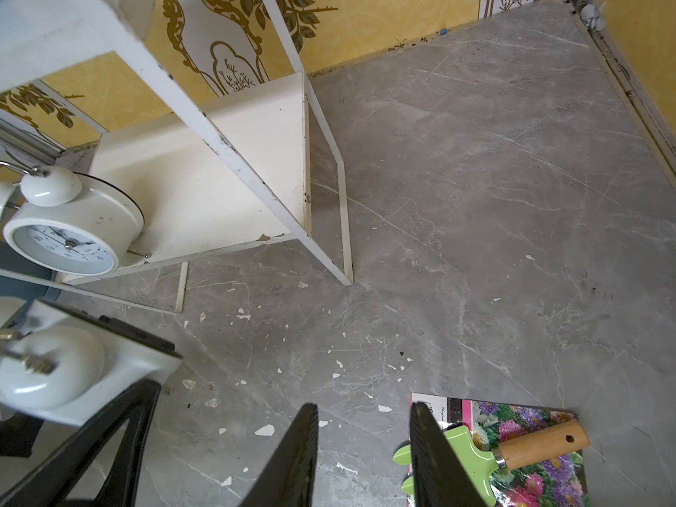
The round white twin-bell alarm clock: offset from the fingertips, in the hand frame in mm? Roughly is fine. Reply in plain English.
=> I can touch the round white twin-bell alarm clock with my fingertips by moving 229 mm to the left, 3 mm up and 148 mm forward.
